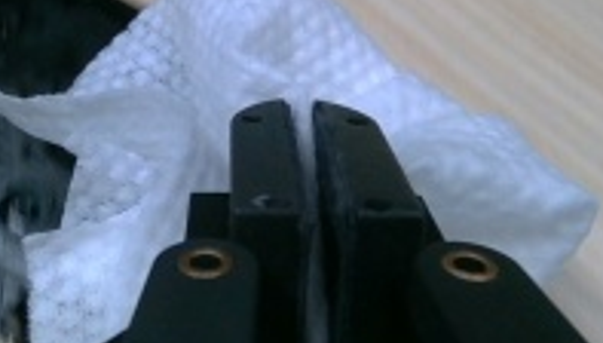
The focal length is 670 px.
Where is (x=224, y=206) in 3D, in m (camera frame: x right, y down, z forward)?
(-0.010, 0.004, 0.082)

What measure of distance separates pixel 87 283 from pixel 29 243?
0.035 m

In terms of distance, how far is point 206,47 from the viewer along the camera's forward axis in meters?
0.101

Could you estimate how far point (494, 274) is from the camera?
0.231 feet

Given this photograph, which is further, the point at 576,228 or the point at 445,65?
the point at 445,65

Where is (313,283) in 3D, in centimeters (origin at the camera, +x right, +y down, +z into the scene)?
(0.1, 1.4, 8.4)

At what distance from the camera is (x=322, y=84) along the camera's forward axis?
10.5 centimetres

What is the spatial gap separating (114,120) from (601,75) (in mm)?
127

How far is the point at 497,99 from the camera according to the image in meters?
0.169

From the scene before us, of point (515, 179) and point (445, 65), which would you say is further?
point (445, 65)

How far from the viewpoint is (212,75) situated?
0.101 m

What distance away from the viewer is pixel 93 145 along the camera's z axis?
102mm

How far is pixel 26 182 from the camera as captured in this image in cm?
12.6

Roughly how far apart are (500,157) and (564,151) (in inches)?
2.80

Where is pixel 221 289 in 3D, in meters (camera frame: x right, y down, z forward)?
(-0.008, 0.011, 0.064)

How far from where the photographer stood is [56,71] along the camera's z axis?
14.0cm

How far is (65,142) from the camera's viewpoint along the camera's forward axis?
107 millimetres

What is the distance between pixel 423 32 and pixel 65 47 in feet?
0.307
